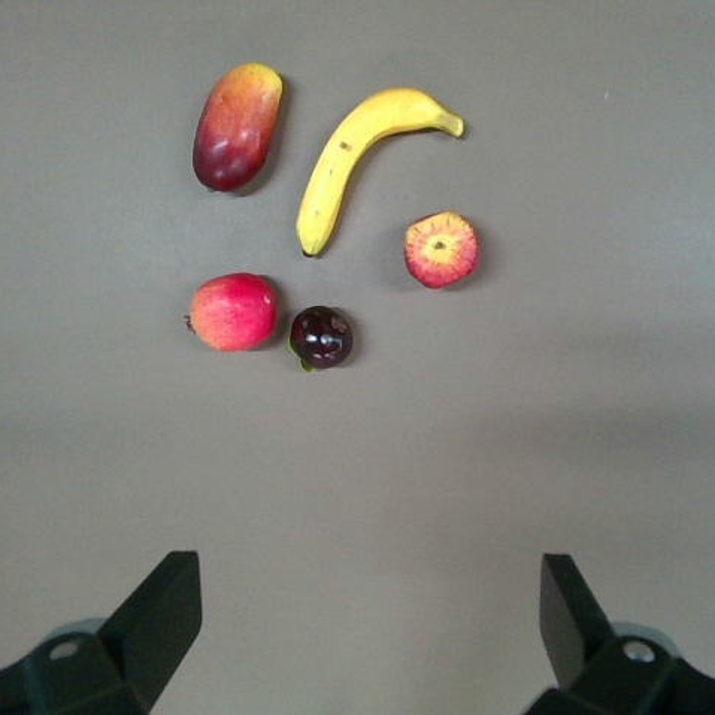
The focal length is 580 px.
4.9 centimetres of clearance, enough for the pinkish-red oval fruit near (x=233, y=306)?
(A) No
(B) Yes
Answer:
A
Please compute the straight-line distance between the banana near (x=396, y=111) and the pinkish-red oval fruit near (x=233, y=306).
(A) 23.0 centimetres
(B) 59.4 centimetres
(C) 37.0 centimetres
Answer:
A
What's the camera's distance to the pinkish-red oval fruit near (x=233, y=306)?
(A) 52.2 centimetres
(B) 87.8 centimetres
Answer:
A
